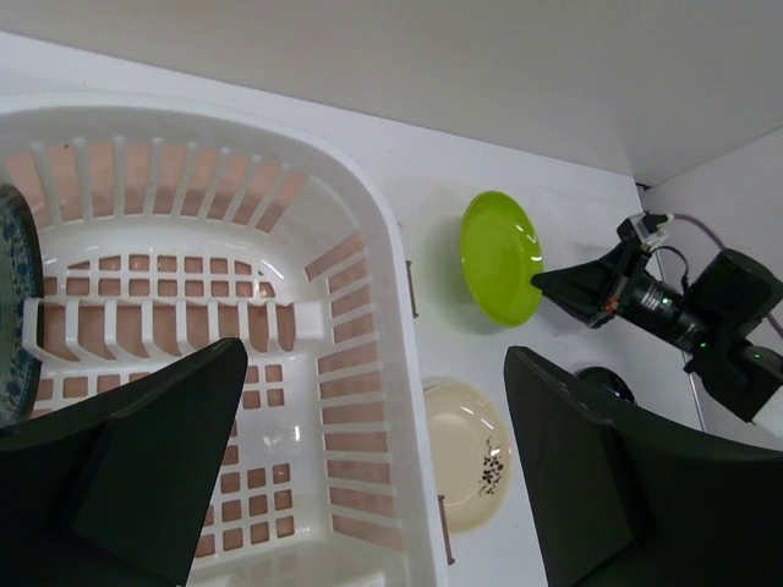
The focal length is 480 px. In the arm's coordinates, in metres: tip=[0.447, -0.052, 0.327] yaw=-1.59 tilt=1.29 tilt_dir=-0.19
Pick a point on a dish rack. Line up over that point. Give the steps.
Dish rack: pixel (197, 225)
Spot straight below the gripper: (202, 429)
Offset right in the image ≈ -0.032 m
Offset up in the image ≈ 0.169 m
Image right, in the arm's axes = (cos(yaw), sin(yaw)) = (cos(-1.59), sin(-1.59)) = (-0.019, -1.000)
Image up, in the arm's axes = (-sin(yaw), cos(yaw)) = (1.000, -0.019)
Move = offset right × image right + offset up × image up = -0.032 × (-0.019, -1.000) + 0.169 × (1.000, -0.019) = (0.170, 0.029) m
Goal = tip + move = (0.447, -0.052) + (0.170, 0.029) = (0.617, -0.023) m
Length of the move = √(0.170² + 0.029²) = 0.172 m
Lined up to begin with (within 0.02 m)? 0.172 ≥ 0.02, so no
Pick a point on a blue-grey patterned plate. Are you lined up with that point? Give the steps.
Blue-grey patterned plate: pixel (20, 250)
Spot straight below the gripper: (202, 429)
Offset right in the image ≈ -0.144 m
Offset up in the image ≈ 0.108 m
Image right, in the arm's axes = (cos(yaw), sin(yaw)) = (cos(-1.59), sin(-1.59)) = (-0.019, -1.000)
Image up, in the arm's axes = (-sin(yaw), cos(yaw)) = (1.000, -0.019)
Move = offset right × image right + offset up × image up = -0.144 × (-0.019, -1.000) + 0.108 × (1.000, -0.019) = (0.111, 0.142) m
Goal = tip + move = (0.447, -0.052) + (0.111, 0.142) = (0.558, 0.090) m
Length of the move = √(0.111² + 0.142²) = 0.180 m
Lined up (within 0.02 m)? 0.180 ≥ 0.02, so no
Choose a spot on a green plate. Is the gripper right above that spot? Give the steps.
Green plate: pixel (498, 239)
Spot straight below the gripper: (202, 429)
Offset right in the image ≈ 0.294 m
Offset up in the image ≈ 0.229 m
Image right, in the arm's axes = (cos(yaw), sin(yaw)) = (cos(-1.59), sin(-1.59)) = (-0.019, -1.000)
Image up, in the arm's axes = (-sin(yaw), cos(yaw)) = (1.000, -0.019)
Move = offset right × image right + offset up × image up = 0.294 × (-0.019, -1.000) + 0.229 × (1.000, -0.019) = (0.223, -0.298) m
Goal = tip + move = (0.447, -0.052) + (0.223, -0.298) = (0.670, -0.350) m
Length of the move = √(0.223² + (-0.298)²) = 0.372 m
Lined up (within 0.02 m)? 0.372 ≥ 0.02, so no
